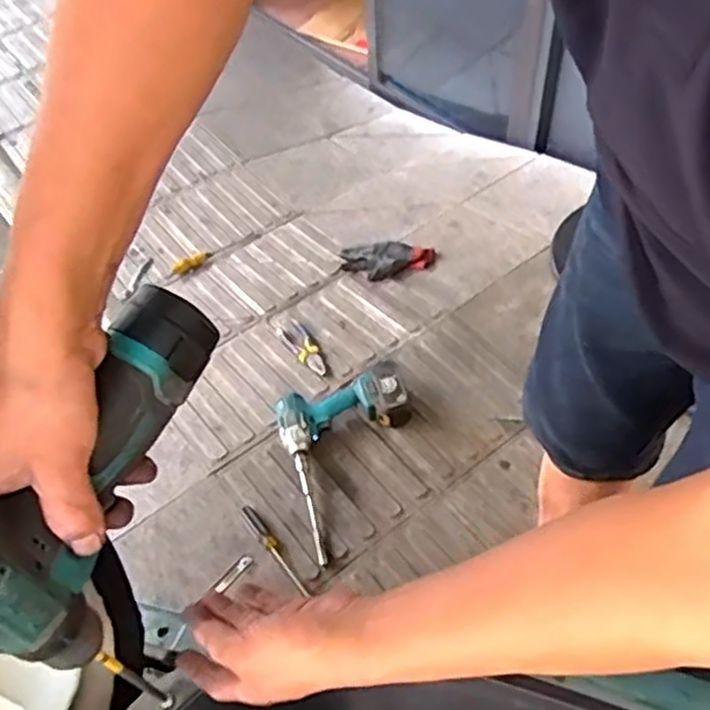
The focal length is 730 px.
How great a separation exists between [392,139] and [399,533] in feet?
4.297

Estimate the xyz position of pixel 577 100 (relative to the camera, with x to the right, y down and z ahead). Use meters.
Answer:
(0.558, -0.639, 1.831)

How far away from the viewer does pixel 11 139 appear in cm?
211.2

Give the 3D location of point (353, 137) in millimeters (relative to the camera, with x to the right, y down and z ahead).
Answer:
(-5, -657, 2202)

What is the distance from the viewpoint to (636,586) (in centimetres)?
31.9

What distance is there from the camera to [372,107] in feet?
7.718

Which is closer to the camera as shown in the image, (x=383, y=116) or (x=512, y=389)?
(x=512, y=389)

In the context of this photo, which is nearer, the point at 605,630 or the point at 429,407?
the point at 605,630

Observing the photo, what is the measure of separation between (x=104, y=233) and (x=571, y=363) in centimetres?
50.6

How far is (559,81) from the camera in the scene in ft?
6.015

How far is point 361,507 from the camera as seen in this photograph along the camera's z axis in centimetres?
127.6

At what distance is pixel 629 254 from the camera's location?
538 millimetres

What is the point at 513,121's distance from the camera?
79.44 inches

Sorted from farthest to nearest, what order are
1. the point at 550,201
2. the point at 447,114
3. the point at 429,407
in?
the point at 447,114 → the point at 550,201 → the point at 429,407

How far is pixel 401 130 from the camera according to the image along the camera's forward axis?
2.183 meters

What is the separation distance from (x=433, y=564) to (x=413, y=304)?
57.1 centimetres

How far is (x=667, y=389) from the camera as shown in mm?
703

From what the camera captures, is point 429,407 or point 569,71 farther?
point 569,71

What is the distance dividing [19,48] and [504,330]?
1975 mm

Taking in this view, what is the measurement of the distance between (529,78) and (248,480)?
1273 mm

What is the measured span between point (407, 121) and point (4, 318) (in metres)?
2.023

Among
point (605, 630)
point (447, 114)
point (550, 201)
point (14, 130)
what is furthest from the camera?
point (447, 114)

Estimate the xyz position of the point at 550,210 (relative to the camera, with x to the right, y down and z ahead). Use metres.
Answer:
(0.449, -0.332, 1.676)
